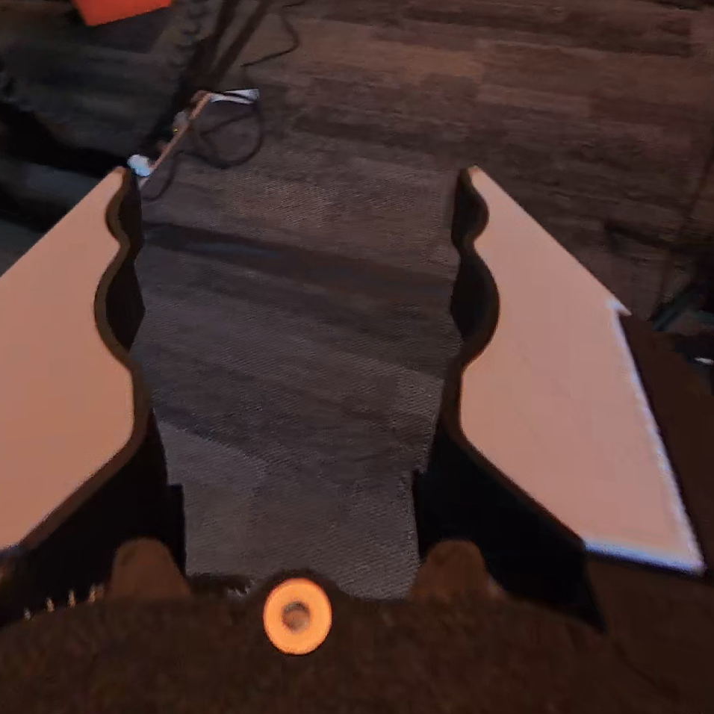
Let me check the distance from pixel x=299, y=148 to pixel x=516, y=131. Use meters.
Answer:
0.541 m.
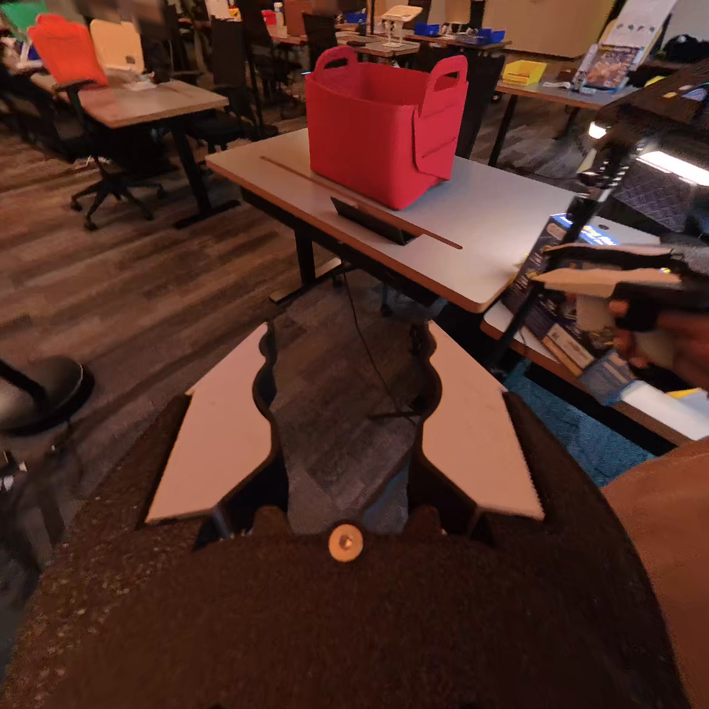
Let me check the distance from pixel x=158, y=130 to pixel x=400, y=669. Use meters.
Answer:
3.381 m.
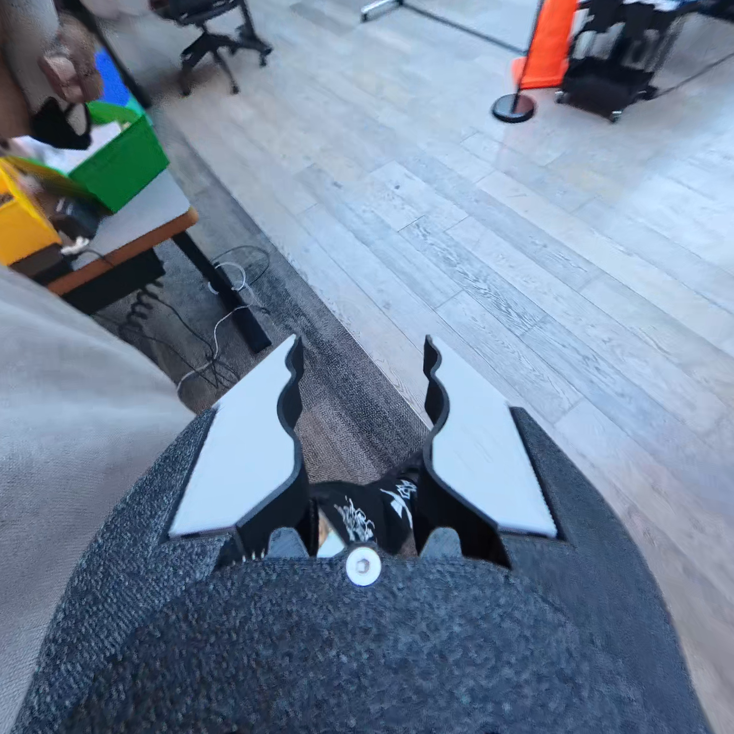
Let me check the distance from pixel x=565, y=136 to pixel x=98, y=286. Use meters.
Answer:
2.174 m.
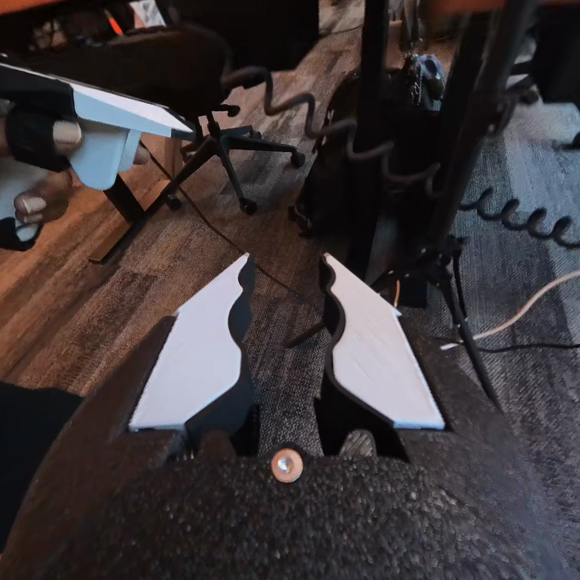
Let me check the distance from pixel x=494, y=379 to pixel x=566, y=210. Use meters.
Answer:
0.701 m.
